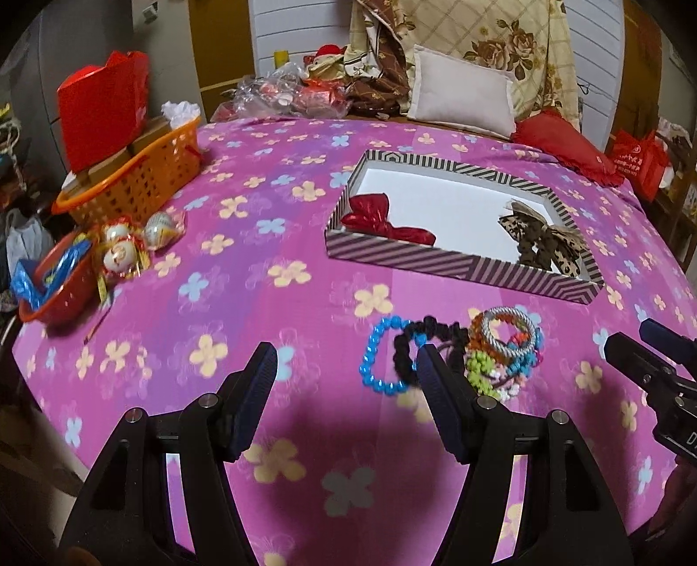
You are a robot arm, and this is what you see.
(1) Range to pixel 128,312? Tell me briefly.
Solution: Maybe 9.4 in.
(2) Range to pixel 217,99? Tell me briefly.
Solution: Maybe 39.8 in.
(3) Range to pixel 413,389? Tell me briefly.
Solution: Maybe 7.5 in.
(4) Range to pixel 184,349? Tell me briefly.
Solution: Maybe 8.4 in.
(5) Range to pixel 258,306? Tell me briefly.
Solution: Maybe 9.7 in.
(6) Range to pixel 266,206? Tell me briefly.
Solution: Maybe 14.0 in.
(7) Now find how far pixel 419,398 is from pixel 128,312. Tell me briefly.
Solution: Around 12.6 in.
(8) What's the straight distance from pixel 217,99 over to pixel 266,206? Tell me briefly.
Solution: About 46.6 in, straight-line.
